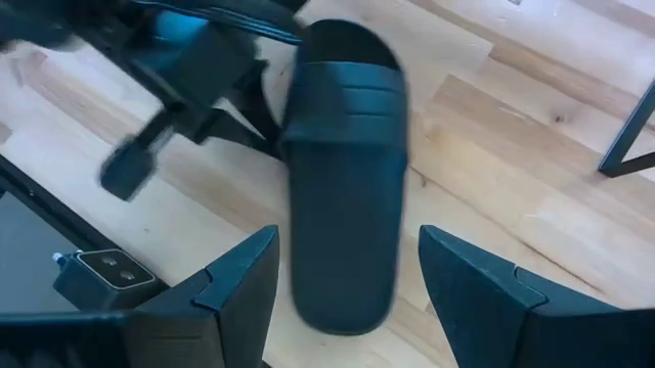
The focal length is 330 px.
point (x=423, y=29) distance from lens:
0.287 meters.
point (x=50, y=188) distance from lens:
0.286 meters.
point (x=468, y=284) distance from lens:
0.077 meters.
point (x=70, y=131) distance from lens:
0.295 meters.
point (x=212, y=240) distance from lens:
0.265 meters.
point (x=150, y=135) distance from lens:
0.203 meters.
